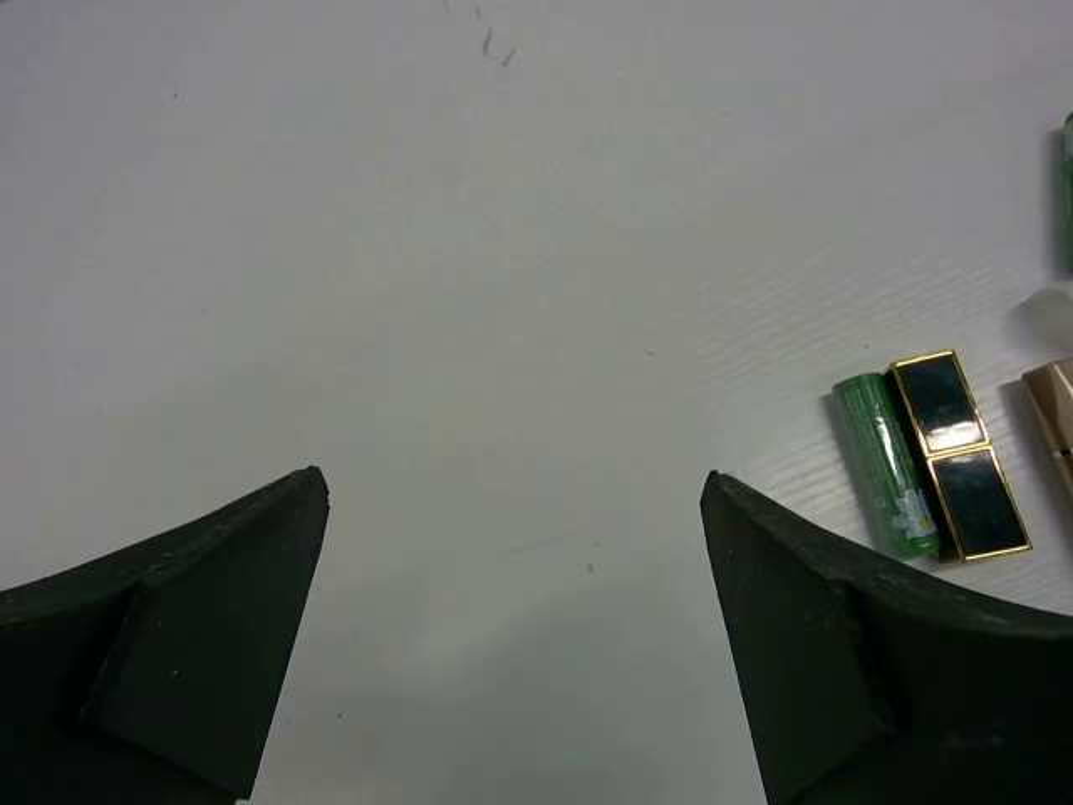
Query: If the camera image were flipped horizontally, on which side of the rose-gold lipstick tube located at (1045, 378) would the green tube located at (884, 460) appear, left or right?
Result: Right.
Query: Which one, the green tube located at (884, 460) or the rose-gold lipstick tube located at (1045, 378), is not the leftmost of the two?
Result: The rose-gold lipstick tube.
